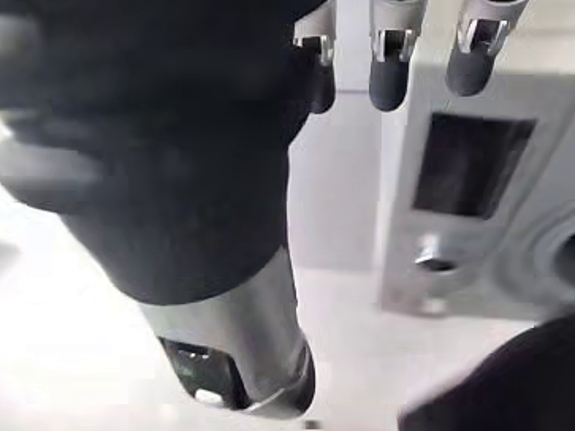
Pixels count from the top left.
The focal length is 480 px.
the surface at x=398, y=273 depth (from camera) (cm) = 59.5
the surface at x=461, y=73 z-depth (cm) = 17.3
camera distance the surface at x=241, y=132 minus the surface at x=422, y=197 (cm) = -39.7
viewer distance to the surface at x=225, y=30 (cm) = 5.4
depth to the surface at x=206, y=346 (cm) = 8.6
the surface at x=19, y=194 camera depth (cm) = 6.3
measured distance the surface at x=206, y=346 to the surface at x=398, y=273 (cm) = 53.4
